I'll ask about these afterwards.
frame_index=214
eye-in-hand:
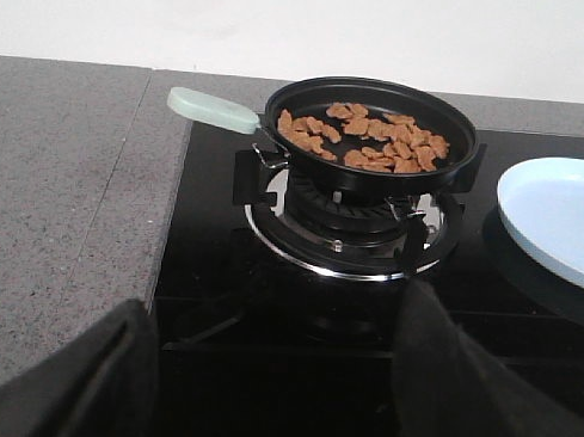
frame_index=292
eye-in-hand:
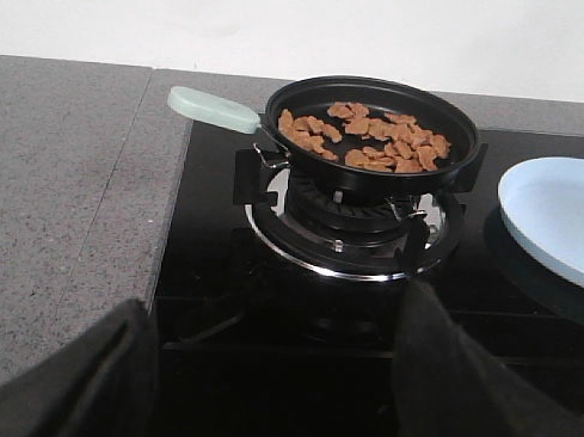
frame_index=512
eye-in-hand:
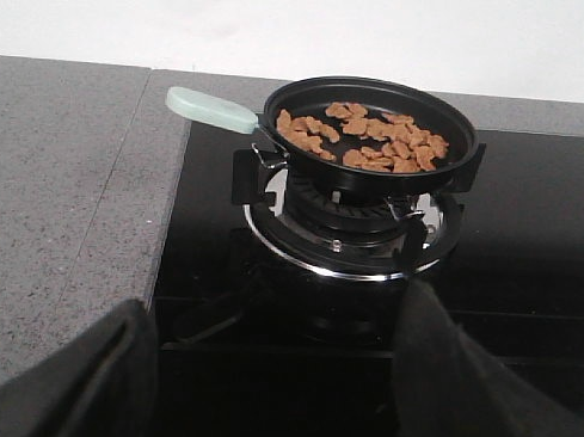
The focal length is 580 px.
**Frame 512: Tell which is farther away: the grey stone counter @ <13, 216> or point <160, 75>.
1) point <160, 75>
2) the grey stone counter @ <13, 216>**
1) point <160, 75>

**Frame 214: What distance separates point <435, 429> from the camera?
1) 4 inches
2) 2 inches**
1) 4 inches

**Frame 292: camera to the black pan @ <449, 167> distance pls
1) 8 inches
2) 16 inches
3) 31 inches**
2) 16 inches

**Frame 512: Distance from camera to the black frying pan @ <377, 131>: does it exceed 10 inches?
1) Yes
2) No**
1) Yes

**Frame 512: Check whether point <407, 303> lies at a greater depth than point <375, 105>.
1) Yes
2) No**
2) No

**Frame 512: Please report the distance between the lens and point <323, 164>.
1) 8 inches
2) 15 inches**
2) 15 inches

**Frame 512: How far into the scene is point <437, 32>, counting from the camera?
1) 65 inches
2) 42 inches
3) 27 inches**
3) 27 inches

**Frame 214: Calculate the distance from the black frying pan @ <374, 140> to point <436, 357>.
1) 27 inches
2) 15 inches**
2) 15 inches

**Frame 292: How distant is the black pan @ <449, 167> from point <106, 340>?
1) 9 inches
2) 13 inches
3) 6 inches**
2) 13 inches

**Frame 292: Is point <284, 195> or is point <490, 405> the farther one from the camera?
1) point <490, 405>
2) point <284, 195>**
2) point <284, 195>

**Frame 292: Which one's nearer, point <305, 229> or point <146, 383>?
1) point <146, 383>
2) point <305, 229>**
1) point <146, 383>

